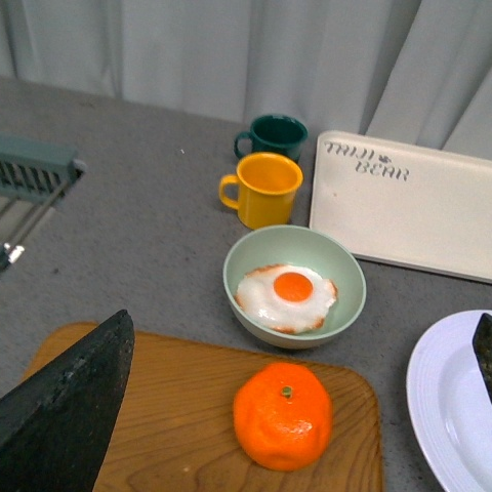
Q: Determine whether the orange at (283, 415) is within 10 cm of the end-effector fingertips. Return a boolean.
A: False
